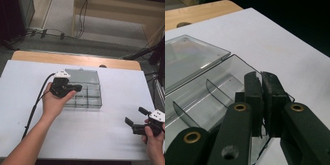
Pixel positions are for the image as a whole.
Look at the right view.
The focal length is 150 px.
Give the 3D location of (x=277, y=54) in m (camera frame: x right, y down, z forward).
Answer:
(0.074, -0.069, 0.374)

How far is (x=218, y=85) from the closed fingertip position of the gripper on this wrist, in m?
0.157

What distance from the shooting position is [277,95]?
78 mm

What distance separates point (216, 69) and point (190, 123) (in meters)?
0.088

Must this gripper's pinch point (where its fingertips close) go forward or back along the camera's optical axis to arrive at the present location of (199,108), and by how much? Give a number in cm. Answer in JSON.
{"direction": "forward", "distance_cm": 10.7}

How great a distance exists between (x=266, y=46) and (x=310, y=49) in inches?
5.78

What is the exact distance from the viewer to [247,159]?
1.86 inches

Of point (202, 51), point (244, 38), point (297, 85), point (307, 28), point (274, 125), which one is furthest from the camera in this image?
point (307, 28)

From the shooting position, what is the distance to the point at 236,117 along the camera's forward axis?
67 mm

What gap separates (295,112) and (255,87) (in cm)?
2.8

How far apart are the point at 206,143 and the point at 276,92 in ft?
0.142

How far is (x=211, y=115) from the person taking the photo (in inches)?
8.58

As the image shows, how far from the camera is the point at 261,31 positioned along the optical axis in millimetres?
426

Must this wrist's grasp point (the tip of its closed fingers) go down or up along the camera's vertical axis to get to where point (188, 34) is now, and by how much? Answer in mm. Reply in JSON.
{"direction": "up", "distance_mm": 106}

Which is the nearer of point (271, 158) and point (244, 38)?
point (271, 158)

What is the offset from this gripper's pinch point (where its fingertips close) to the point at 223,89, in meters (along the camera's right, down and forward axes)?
(-0.048, 0.010, 0.143)

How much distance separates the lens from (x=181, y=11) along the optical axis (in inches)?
16.02

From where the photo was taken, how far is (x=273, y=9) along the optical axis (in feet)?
2.840

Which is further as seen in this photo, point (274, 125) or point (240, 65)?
point (240, 65)

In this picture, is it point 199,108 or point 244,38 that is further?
point 244,38

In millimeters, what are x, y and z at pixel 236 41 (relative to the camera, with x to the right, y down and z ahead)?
(-27, -98, 357)

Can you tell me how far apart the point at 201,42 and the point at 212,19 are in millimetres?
126

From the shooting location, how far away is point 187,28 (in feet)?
1.095

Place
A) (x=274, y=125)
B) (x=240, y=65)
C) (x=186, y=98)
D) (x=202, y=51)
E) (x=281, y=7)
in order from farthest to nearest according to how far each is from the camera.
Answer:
(x=281, y=7)
(x=202, y=51)
(x=240, y=65)
(x=186, y=98)
(x=274, y=125)

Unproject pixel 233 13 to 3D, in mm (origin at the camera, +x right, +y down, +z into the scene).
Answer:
(-42, -207, 444)

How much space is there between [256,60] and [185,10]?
261mm

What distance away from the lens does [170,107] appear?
0.193m
